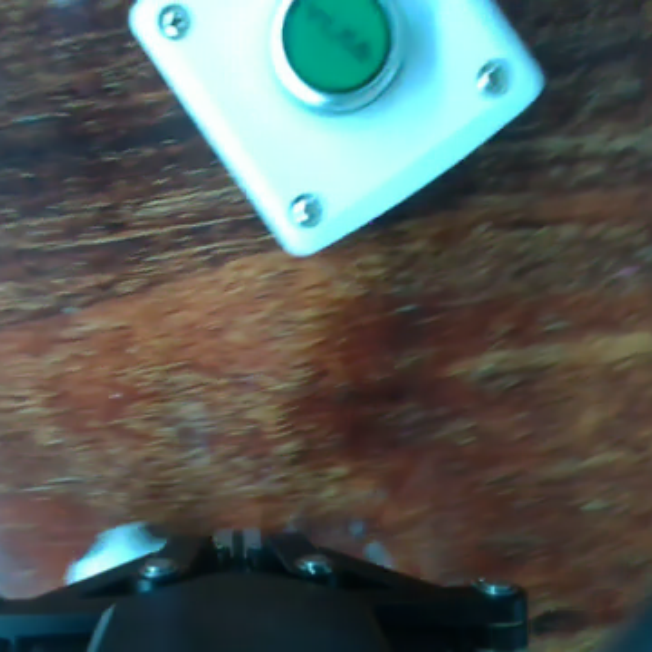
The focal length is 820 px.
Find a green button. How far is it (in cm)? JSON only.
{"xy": [337, 29], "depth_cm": 17.4}
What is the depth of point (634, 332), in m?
0.262
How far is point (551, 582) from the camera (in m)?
0.272
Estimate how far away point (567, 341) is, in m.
0.264
